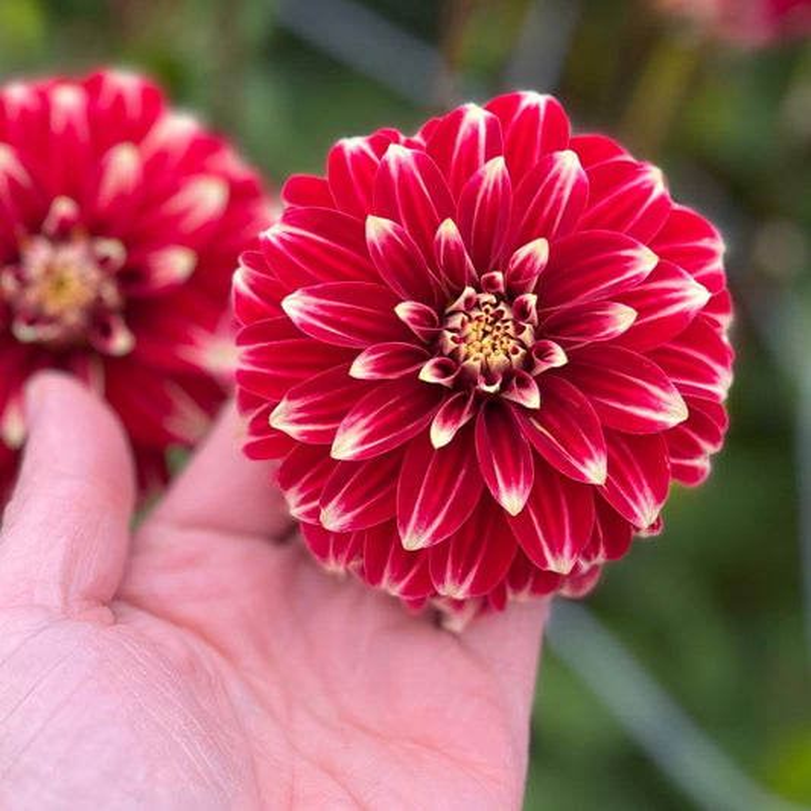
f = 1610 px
- estimated width of the flower center disc at 484,337: 1.6 cm
- width across the dahlia head at 481,353: 8.6 cm
- required jaw opening for the red petal with white tip at 437,489: 1.4 cm
